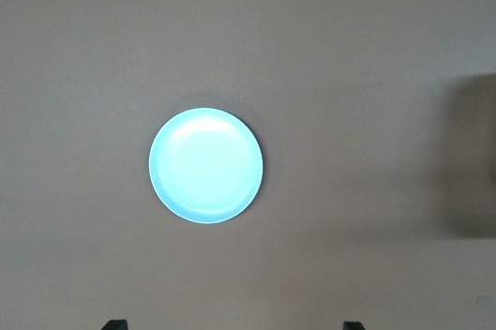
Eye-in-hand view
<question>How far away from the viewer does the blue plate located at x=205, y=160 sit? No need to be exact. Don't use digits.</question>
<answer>Twenty-three inches</answer>
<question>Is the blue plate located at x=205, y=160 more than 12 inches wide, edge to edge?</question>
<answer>No</answer>
